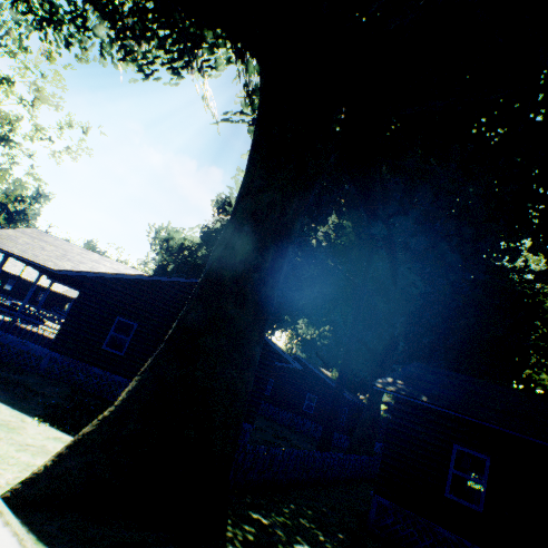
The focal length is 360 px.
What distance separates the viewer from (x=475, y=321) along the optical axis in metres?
21.3

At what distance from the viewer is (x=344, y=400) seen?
1377 inches

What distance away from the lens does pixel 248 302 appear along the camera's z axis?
8749 mm

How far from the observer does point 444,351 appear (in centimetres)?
2907

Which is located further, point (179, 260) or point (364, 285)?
point (179, 260)

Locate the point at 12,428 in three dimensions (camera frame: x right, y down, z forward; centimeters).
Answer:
(-657, 387, 885)

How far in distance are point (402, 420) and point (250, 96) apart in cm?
1739

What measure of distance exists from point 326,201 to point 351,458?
13964mm

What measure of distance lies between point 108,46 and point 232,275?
18167mm

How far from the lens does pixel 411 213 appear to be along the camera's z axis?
1647 cm

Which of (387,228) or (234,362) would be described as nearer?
(234,362)

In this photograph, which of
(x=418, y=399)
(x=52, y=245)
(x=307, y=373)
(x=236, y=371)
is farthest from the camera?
(x=307, y=373)

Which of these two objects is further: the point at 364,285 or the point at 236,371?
the point at 364,285

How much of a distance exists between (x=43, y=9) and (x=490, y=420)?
3042 centimetres

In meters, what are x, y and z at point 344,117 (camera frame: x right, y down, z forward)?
(2.98, -6.63, 14.95)

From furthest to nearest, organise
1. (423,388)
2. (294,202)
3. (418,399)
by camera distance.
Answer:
1. (423,388)
2. (418,399)
3. (294,202)

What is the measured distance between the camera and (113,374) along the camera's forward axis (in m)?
16.4

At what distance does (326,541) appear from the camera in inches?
388

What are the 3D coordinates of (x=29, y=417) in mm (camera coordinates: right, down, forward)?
(-6991, 4081, 10074)

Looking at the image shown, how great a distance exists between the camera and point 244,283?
28.9 feet

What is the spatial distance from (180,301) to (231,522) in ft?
35.9

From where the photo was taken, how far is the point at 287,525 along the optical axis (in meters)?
9.89

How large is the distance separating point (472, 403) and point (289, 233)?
892 cm
